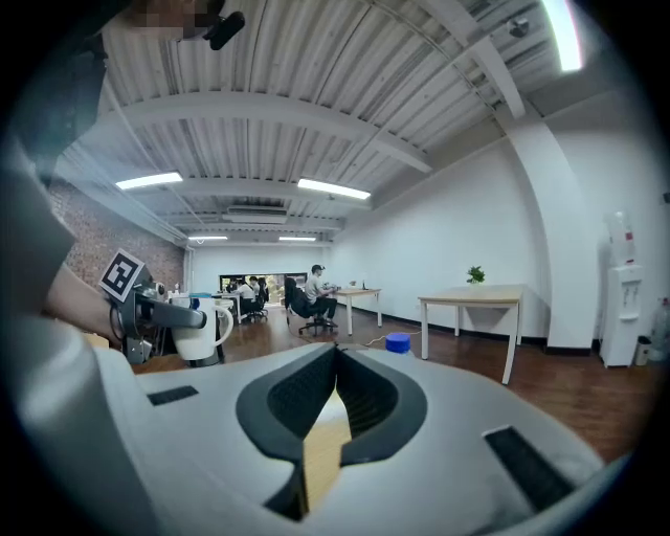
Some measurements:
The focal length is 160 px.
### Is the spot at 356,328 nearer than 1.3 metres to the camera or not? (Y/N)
N

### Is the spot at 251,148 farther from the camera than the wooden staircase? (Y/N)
I can't spot any wooden staircase.

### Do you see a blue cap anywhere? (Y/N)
Y

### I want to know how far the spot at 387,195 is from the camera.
approx. 3.04 metres

